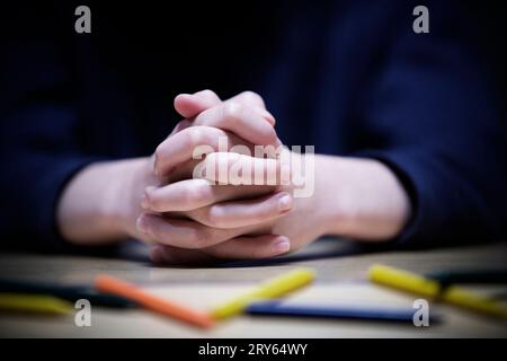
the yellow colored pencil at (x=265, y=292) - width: 1.1 cm
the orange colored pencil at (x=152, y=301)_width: 0.9 cm
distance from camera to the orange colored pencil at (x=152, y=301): 55.7 cm
